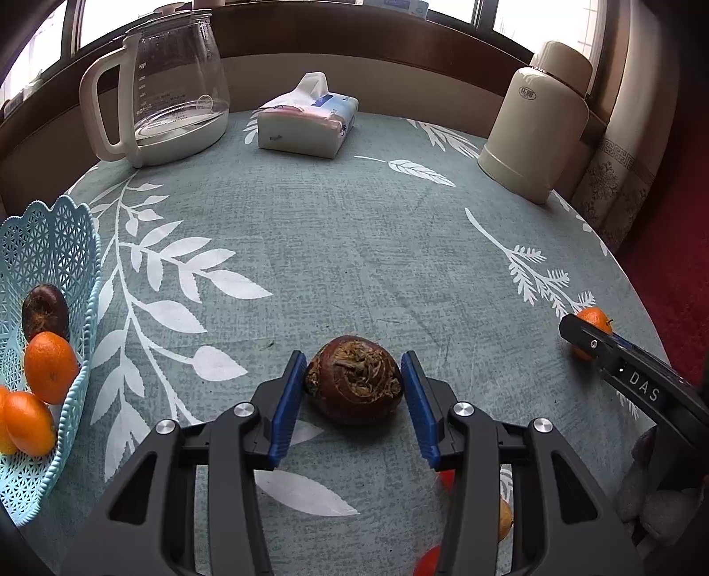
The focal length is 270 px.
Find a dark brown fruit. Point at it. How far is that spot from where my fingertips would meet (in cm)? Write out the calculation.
Where the fingertips would meet: pixel (351, 361), depth ≈ 13.1 cm
Dark brown fruit: pixel (353, 379), depth ≈ 10.4 cm
Ahead = object depth - fingertip depth = 10.4 - 13.1 = -2.7 cm
Right of the fingertips ≈ 0.1 cm
Down from the fingertips ≈ 0.0 cm
Distance = sqrt(ahead^2 + right^2 + down^2) = sqrt((-2.7)^2 + 0.1^2 + 0.0^2) = 2.7 cm
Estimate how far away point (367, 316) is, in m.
0.152
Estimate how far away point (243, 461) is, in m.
0.056
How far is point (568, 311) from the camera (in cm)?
18.1
